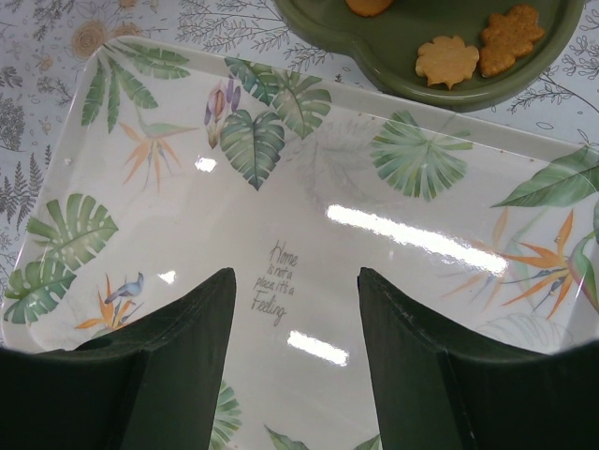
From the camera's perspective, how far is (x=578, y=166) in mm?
250

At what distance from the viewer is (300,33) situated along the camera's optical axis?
30.4cm

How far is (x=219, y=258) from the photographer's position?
0.300 metres

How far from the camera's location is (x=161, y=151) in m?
0.321

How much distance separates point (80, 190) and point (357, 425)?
31.0cm

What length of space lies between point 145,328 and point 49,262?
0.322 m

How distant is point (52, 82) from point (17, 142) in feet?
0.229

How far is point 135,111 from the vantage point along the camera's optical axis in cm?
33.2

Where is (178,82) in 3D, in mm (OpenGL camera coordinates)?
(-108, 130, -325)

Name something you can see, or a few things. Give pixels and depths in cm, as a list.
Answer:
- leaf-print tray (309, 187): 29.0 cm

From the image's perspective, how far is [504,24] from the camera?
26.0cm

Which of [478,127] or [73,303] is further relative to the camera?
[73,303]

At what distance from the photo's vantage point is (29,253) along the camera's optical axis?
336 mm

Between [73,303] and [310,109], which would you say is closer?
[310,109]

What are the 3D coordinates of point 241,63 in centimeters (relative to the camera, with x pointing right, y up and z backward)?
(-4.9, 13.7, -30.4)

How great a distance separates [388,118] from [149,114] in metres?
0.209

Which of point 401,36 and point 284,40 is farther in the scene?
point 284,40

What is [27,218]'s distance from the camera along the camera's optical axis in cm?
35.4
